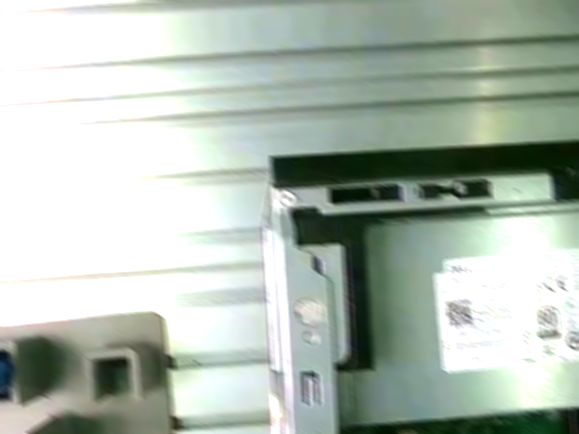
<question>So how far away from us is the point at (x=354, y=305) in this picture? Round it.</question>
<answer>21cm.</answer>
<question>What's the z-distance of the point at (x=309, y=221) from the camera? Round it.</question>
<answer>21cm.</answer>
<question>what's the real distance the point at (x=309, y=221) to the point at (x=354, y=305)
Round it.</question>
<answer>4cm.</answer>
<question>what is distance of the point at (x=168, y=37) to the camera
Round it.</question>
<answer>39cm.</answer>
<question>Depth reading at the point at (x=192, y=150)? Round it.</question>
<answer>38cm.</answer>
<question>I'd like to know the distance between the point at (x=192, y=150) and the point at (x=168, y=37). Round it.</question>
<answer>8cm.</answer>
